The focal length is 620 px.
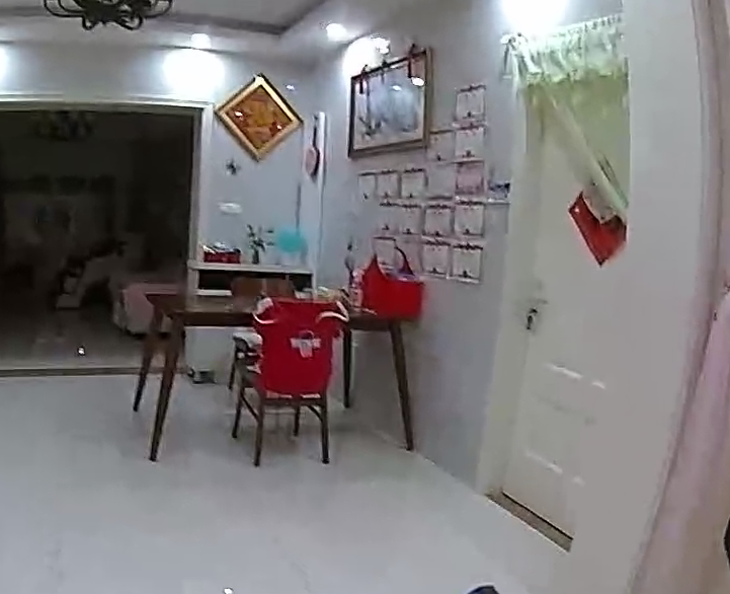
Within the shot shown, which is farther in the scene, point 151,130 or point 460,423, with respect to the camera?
point 151,130

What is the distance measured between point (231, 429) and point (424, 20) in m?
2.546

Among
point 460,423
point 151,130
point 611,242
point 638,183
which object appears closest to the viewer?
point 638,183

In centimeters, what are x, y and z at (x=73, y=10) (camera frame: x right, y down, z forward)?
(-125.0, -142.8, 252.3)

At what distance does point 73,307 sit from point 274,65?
2876 mm

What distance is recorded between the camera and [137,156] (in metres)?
5.080

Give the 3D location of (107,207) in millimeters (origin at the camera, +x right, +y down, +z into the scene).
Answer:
(-2186, -843, 5113)

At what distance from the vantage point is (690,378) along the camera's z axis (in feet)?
4.945

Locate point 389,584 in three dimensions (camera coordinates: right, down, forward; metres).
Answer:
(0.114, 0.932, 1.923)

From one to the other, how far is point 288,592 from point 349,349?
7.407 feet

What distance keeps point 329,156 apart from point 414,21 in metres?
1.267

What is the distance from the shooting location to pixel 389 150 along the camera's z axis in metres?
3.693

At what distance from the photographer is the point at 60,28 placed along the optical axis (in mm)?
3595

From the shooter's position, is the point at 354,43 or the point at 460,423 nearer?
the point at 460,423

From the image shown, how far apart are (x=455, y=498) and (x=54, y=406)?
2364 millimetres

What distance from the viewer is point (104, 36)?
382.8 cm

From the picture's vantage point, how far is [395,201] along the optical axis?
361.8 centimetres

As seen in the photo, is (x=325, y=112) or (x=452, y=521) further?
(x=325, y=112)

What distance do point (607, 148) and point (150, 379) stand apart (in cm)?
333.0

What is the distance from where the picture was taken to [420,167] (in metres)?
3.393

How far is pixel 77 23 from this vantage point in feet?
11.749

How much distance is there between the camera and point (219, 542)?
6.702 ft

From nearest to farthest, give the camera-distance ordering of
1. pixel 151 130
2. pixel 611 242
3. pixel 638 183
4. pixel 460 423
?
pixel 638 183
pixel 611 242
pixel 460 423
pixel 151 130
